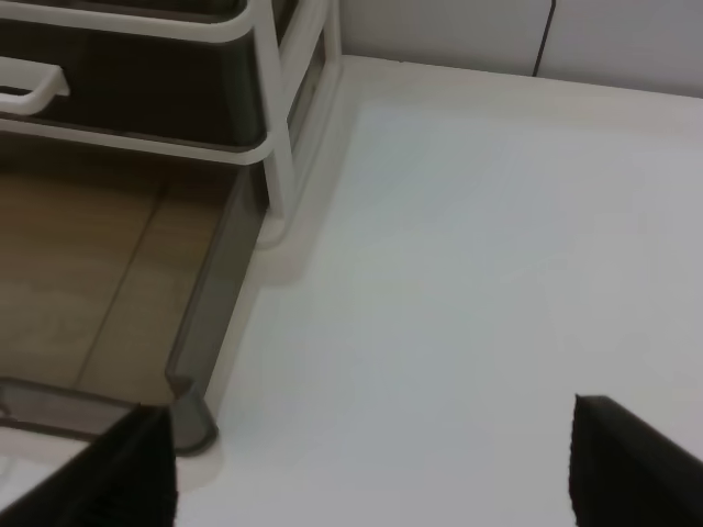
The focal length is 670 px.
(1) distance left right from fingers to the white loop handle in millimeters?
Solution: My estimate is 162 mm left.
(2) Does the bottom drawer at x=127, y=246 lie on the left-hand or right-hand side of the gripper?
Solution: From what I can see, left.
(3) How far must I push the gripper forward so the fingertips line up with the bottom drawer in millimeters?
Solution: 358 mm in the pointing direction.
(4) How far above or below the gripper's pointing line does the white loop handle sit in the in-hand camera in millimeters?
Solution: Around 25 mm up, I think.
